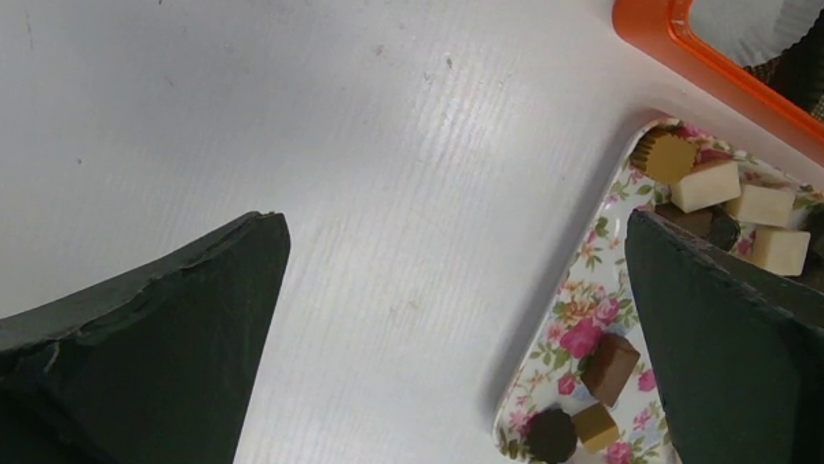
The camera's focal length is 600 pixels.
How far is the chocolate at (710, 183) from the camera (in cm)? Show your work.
Real size ≈ 4.0 cm
Endpoints: (671, 195), (739, 175)
Size in the image = sqrt((739 - 671)^2 + (195 - 175)^2) = 71 px
Depth = focal length * real size / size in the image = 600 * 4.0 / 71 = 33.8 cm
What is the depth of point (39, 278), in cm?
27.2
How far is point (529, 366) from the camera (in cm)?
34.1
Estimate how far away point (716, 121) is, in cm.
33.6
